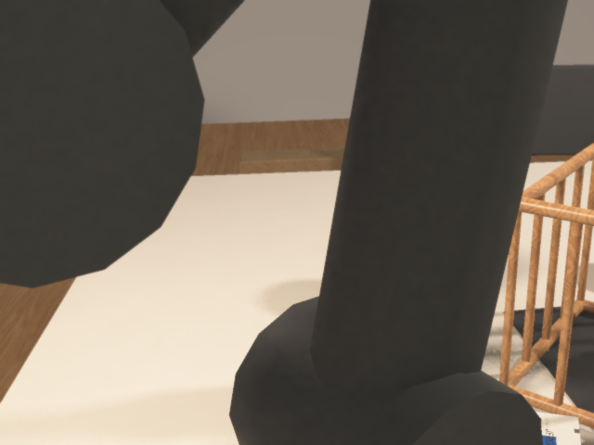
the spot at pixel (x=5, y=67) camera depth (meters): 0.173
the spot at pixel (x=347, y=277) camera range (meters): 0.262
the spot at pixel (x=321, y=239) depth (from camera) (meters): 0.963
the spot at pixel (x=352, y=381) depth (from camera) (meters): 0.264
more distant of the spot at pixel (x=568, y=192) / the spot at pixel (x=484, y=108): spot at pixel (x=568, y=192)
